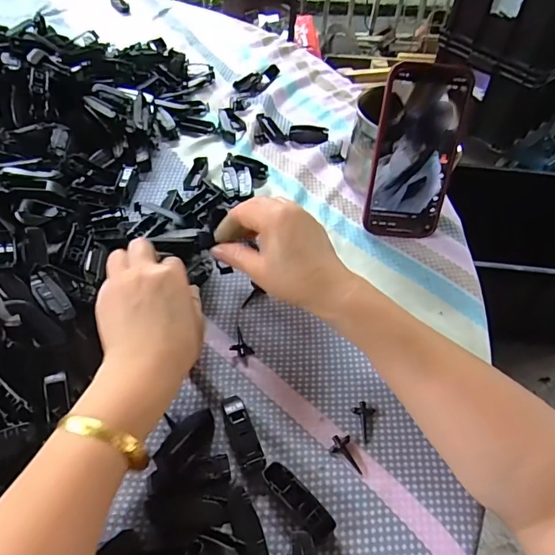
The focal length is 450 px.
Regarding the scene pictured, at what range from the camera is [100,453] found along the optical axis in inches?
9.55

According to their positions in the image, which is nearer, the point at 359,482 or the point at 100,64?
the point at 359,482

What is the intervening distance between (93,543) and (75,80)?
0.466m

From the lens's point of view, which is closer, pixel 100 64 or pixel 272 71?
pixel 100 64

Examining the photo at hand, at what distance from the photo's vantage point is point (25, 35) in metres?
0.510

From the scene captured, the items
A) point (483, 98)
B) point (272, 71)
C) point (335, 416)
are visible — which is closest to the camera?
point (335, 416)

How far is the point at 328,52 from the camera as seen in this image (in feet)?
8.387

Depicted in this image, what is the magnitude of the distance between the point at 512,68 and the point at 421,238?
4.801 ft

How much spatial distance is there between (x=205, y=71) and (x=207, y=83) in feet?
0.060

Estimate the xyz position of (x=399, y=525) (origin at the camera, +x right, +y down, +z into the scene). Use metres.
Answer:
(0.082, 0.166, 0.300)

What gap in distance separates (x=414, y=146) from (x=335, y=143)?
0.465 ft

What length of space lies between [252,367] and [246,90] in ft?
1.365

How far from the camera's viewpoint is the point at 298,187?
505 mm

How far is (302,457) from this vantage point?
320 millimetres

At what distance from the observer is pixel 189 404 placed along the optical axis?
342mm

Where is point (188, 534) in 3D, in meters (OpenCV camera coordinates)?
(-0.056, 0.163, 0.286)

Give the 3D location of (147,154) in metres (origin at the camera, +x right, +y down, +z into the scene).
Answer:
(-0.146, -0.139, 0.506)

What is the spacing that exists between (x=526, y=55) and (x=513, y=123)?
0.252 metres

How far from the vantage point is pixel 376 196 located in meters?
0.451

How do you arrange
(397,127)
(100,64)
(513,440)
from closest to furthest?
1. (513,440)
2. (397,127)
3. (100,64)

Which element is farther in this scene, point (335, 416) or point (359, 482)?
point (335, 416)

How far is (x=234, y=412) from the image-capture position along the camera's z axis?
1.059 feet

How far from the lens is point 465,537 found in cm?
30.0
